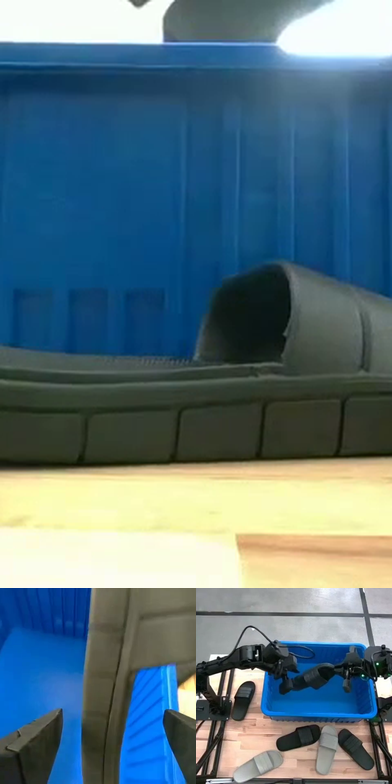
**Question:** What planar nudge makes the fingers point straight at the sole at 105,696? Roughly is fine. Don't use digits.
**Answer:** Left one centimetre, up two centimetres

